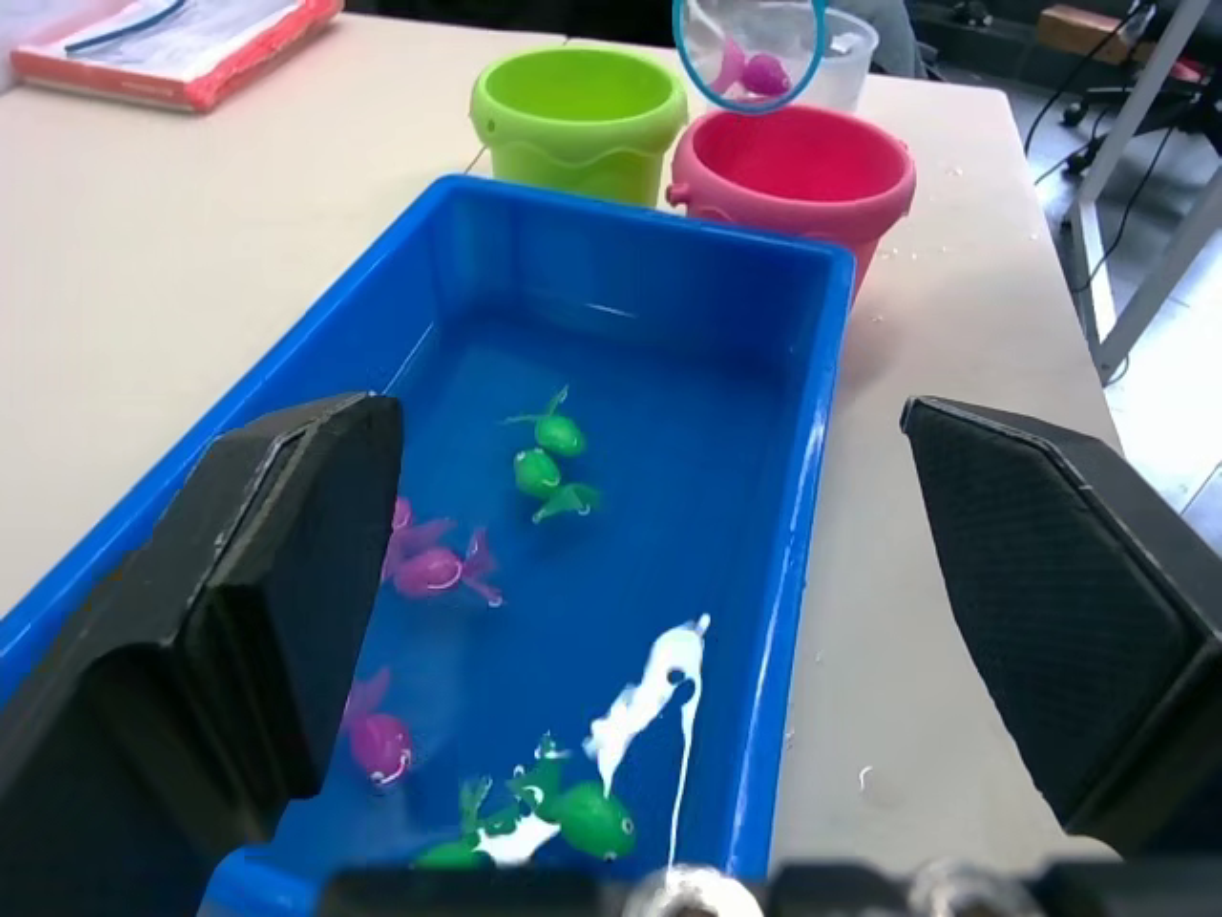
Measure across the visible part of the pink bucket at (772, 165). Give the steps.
Actual span ~ 10.7 cm
Edge pixels: (688, 130), (897, 219)
Span in the image = sqrt((897 - 688)**2 + (219 - 130)**2) = 227 px
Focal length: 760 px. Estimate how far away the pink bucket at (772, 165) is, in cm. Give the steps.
Depth = focal length * actual span / span in the image = 760 * 10.7 / 227 = 35.8 cm
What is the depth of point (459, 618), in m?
0.26
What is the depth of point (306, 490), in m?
0.07
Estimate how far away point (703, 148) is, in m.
0.37
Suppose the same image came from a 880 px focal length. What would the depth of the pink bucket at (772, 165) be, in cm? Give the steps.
Depth = focal length * actual span / span in the image = 880 * 10.7 / 227 = 41.5 cm
